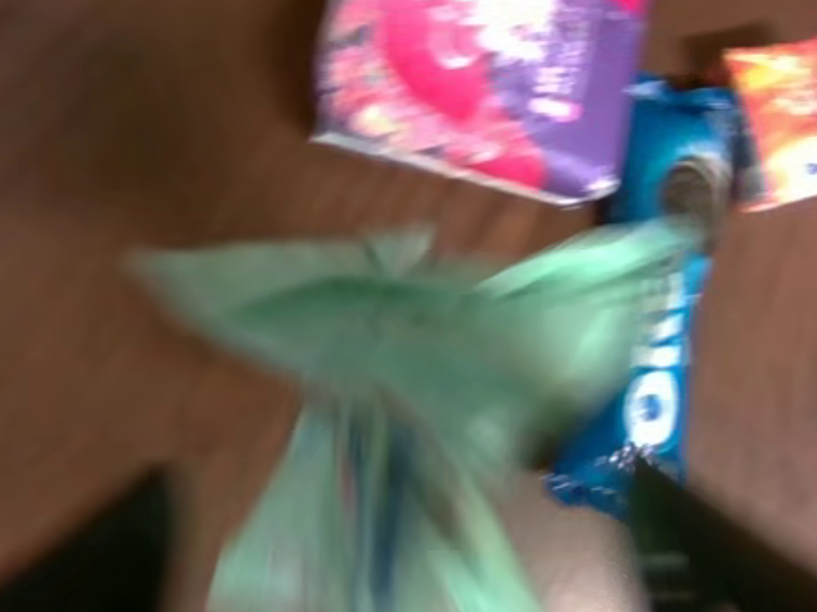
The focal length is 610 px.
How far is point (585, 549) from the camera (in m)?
0.269
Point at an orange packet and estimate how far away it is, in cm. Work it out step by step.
Pixel: (791, 77)
Opposite edges: (789, 44), (814, 196)
Span in pixels = √((814 − 789)² + (196 − 44)²) = 154 px
Physical span ≈ 7.3 cm
Distance = focal length × physical span / span in pixels = 610 × 7.3 / 154 = 28.9 cm
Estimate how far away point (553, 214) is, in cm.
28.6
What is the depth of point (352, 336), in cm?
26.9
